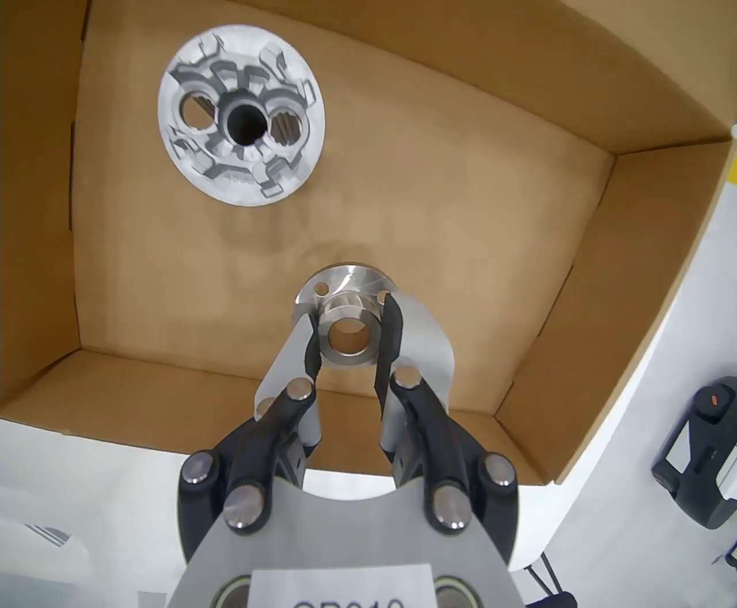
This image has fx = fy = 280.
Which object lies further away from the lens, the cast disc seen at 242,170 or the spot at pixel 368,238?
The spot at pixel 368,238.
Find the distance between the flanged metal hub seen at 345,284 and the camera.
~5.2 inches.
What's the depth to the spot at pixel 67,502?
~8.7 inches.
